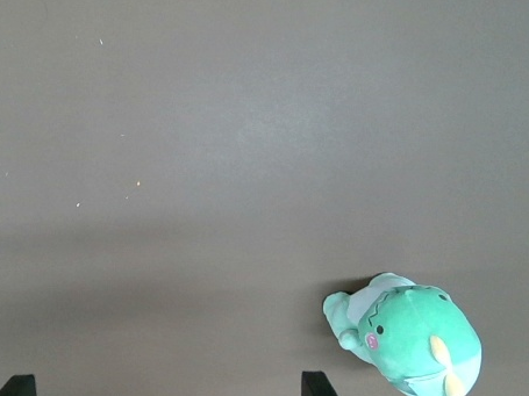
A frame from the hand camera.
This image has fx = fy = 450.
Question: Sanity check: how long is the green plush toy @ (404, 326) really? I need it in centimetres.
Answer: It's about 14.7 cm long.

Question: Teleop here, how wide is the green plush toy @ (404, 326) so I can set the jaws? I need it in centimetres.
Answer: I'd estimate 9.9 cm.

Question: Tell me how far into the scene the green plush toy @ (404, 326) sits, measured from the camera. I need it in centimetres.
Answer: 41.4 cm from the camera.

